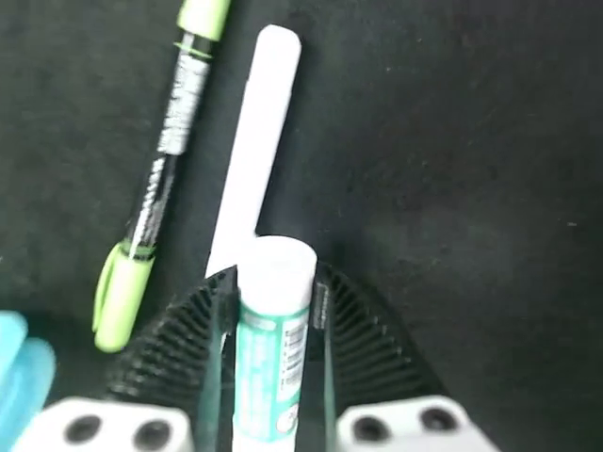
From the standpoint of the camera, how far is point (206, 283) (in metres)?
0.117

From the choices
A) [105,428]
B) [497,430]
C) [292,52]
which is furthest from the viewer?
[497,430]

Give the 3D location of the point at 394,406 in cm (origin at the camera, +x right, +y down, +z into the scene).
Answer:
(1.6, 3.4, 8.1)

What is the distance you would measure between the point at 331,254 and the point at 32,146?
10.6 centimetres

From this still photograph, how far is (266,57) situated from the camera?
0.124 metres

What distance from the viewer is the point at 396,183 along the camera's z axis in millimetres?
141

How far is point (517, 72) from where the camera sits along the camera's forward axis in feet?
0.420

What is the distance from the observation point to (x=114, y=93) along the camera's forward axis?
0.134 metres

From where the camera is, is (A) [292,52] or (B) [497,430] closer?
(A) [292,52]

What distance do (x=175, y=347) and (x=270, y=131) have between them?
69 millimetres

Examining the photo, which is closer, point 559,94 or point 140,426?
point 140,426

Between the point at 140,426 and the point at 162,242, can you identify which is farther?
the point at 162,242

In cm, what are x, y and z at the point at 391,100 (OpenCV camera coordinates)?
(2.6, -3.9, 13.2)

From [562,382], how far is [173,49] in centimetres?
18.5

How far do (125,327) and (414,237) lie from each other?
0.109 metres

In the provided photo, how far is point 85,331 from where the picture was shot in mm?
165

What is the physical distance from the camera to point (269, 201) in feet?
0.473

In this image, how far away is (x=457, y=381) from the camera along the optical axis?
0.547ft

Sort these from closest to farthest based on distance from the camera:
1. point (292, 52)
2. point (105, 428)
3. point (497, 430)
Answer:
point (105, 428) < point (292, 52) < point (497, 430)

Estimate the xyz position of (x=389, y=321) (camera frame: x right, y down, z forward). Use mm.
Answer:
(20, 23, 104)

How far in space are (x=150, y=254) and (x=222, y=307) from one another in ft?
0.166

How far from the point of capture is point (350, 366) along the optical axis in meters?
0.092
